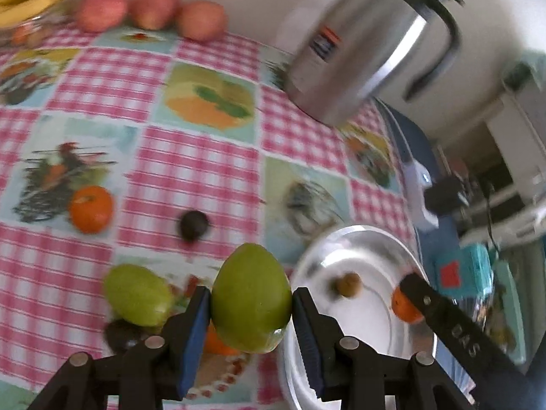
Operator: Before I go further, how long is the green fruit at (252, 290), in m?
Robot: 0.049 meters
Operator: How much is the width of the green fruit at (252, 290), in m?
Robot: 0.035 meters
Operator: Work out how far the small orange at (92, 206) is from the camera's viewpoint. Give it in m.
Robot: 0.162 meters
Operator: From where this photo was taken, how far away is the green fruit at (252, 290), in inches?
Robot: 4.0 inches
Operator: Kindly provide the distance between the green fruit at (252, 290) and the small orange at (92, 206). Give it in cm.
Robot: 13.4 centimeters
